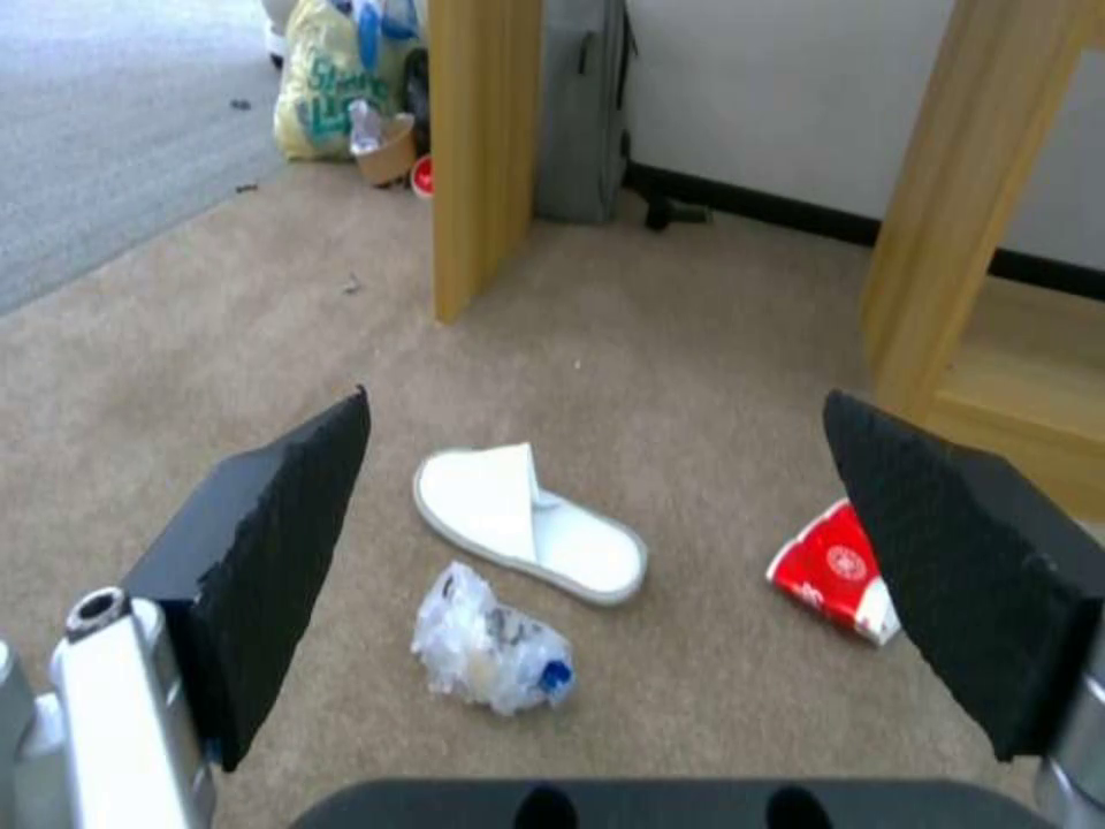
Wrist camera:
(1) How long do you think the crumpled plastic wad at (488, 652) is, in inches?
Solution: 5.5 inches.
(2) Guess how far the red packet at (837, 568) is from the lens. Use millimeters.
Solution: About 578 millimeters.
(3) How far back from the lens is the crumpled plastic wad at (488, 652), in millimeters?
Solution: Roughly 458 millimeters.
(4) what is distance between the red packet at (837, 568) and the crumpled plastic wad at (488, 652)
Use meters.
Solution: About 0.370 meters, straight-line.
